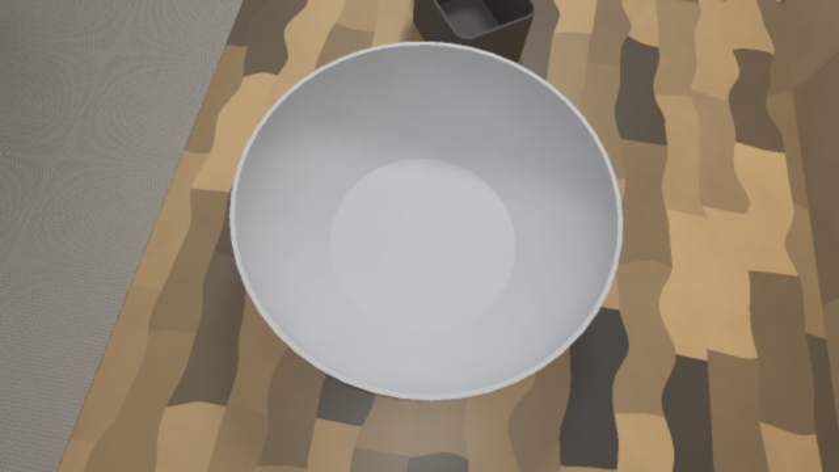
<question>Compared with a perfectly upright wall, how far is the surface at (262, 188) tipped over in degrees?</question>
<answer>21 deg</answer>
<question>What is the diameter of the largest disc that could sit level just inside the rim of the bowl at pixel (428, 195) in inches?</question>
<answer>9.7 in</answer>
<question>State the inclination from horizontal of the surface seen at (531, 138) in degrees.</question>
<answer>59 deg</answer>
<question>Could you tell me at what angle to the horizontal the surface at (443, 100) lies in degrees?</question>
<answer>57 deg</answer>
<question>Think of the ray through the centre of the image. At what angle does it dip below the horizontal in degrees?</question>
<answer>69 deg</answer>
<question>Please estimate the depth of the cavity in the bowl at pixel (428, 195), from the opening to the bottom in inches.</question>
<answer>3.2 in</answer>
